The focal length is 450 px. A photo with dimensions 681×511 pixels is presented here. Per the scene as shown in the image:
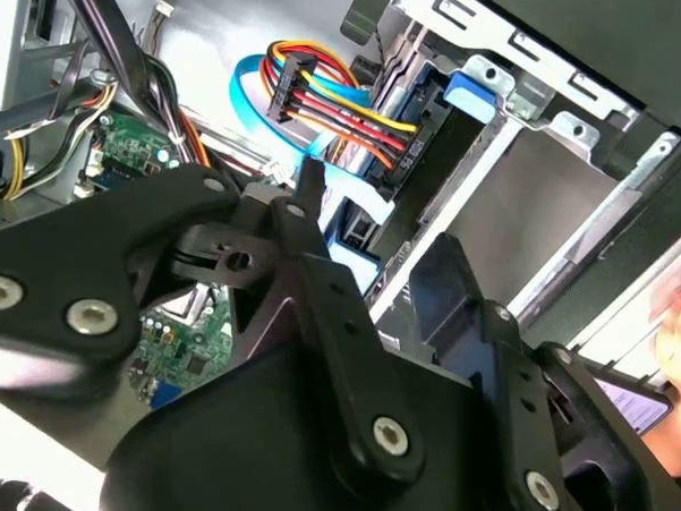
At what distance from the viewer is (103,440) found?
6.3 centimetres

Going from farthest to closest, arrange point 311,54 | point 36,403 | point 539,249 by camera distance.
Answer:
point 539,249 → point 311,54 → point 36,403

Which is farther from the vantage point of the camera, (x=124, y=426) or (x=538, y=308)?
(x=538, y=308)

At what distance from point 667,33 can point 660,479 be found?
0.367 feet

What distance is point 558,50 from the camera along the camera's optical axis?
0.125 metres

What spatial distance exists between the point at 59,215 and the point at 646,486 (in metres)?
0.122

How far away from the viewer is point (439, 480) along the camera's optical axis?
0.072 metres

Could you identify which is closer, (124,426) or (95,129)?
(124,426)

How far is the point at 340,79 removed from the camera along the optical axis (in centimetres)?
19.6

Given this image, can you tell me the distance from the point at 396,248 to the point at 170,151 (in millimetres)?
198

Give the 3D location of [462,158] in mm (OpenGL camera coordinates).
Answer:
(44, 35, -160)

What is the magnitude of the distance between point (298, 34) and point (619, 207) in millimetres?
217

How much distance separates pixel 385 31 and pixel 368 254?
169 millimetres

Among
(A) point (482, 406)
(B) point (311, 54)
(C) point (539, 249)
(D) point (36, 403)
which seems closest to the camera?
(D) point (36, 403)

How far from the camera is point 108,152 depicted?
0.310 meters

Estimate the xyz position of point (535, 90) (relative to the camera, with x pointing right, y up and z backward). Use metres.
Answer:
(0.065, 0.055, -0.146)

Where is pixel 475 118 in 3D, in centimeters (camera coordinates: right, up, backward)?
(4.7, 4.7, -15.3)

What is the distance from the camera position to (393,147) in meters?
0.153

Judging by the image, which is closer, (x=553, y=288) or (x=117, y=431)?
(x=117, y=431)

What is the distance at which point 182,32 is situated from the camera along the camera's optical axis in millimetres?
285

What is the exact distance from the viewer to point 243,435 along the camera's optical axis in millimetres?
64

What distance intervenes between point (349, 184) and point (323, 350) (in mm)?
92

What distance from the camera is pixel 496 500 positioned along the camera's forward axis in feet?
0.230
